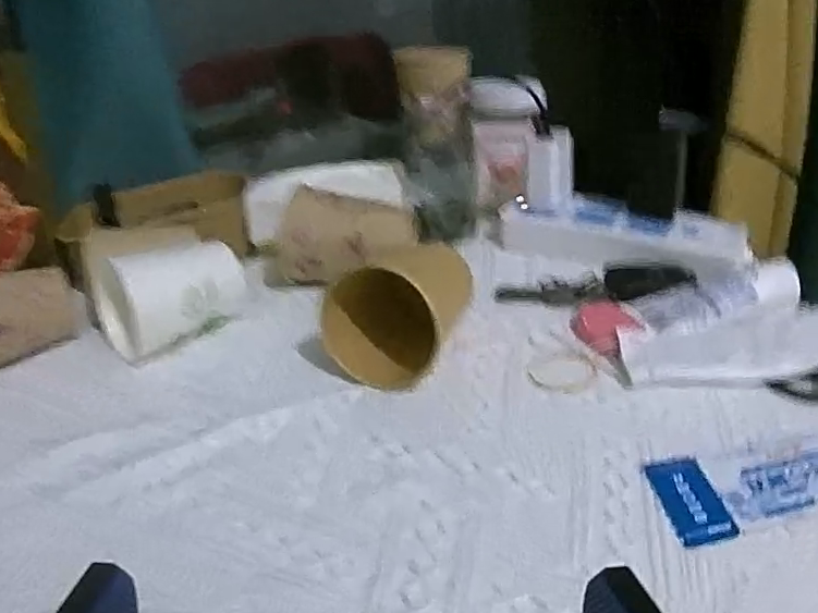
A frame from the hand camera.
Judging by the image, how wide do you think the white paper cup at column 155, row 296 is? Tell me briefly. About 61 mm across.
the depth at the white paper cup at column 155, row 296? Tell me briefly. It's about 395 mm away.
